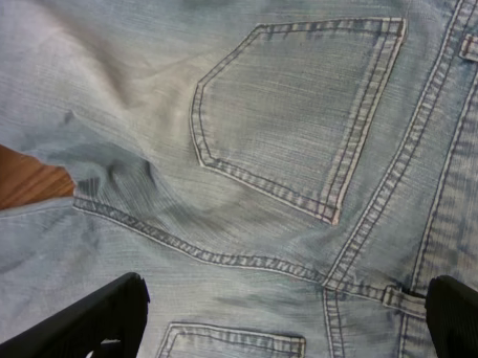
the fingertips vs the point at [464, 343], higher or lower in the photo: higher
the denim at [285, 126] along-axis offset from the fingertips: 6.8 in
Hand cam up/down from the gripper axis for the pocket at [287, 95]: up
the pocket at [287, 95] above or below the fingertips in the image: above
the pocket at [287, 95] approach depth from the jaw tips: 7.3 in
